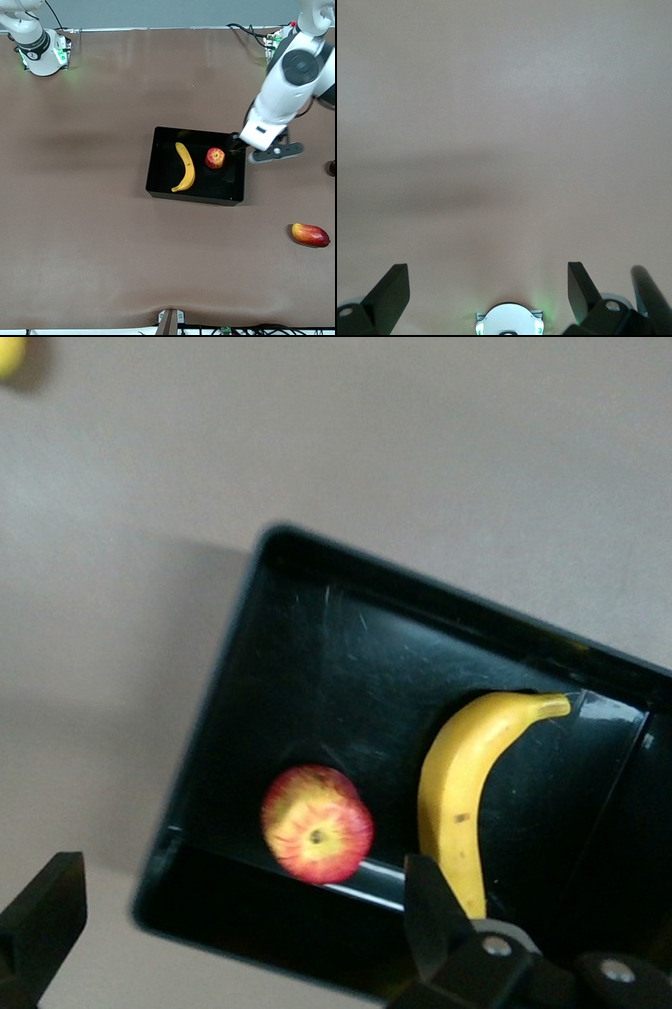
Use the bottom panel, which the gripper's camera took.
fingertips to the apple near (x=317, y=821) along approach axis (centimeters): 17.0
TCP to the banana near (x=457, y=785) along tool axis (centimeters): 19.7
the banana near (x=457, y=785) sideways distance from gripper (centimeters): 12.9 right
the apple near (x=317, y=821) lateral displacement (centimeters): 3.4 right
